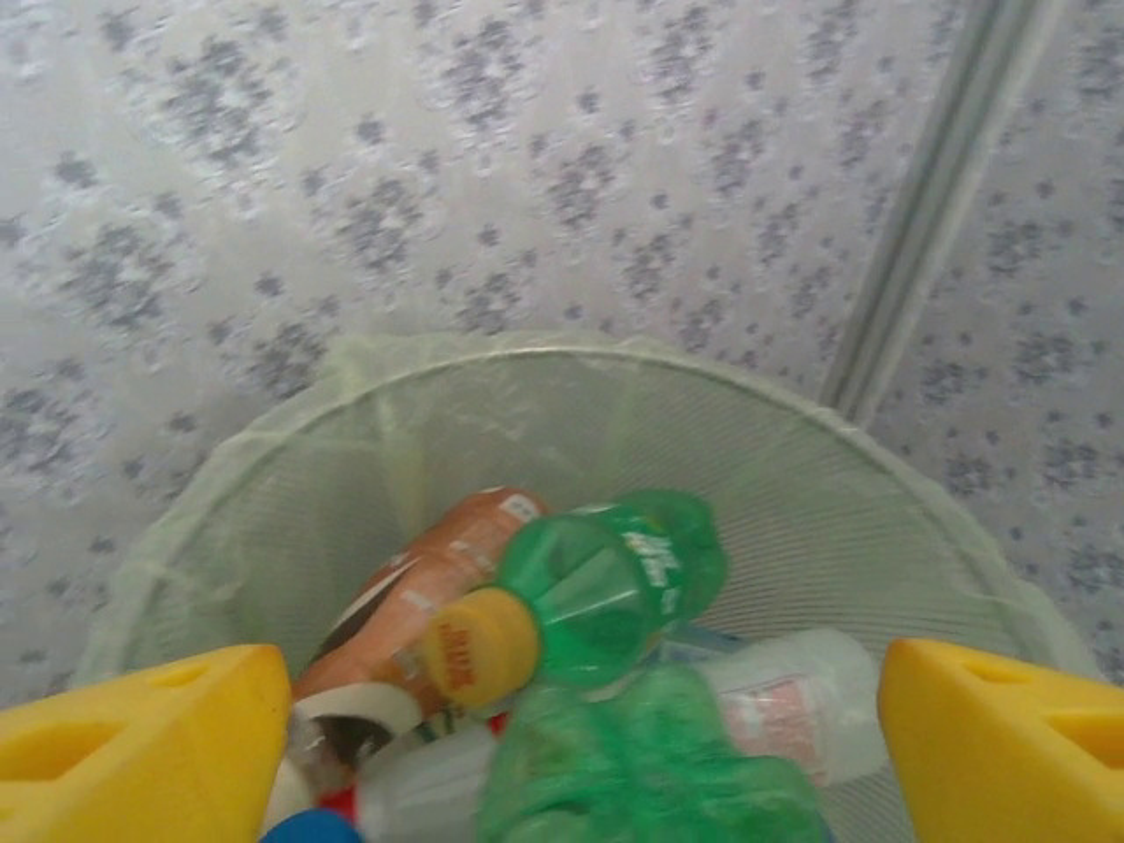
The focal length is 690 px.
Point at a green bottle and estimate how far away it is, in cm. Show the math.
Position in the image: (594, 580)
Edges: (549, 517), (596, 686)
Apparent size = sqrt((596 - 549)**2 + (686 - 517)**2) = 175 px
True size ~ 5.8 cm
Depth = focal length * true size / apparent size = 690 * 5.8 / 175 = 22.9 cm
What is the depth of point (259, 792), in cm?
8.6
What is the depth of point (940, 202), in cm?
53.3
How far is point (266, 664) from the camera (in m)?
0.09
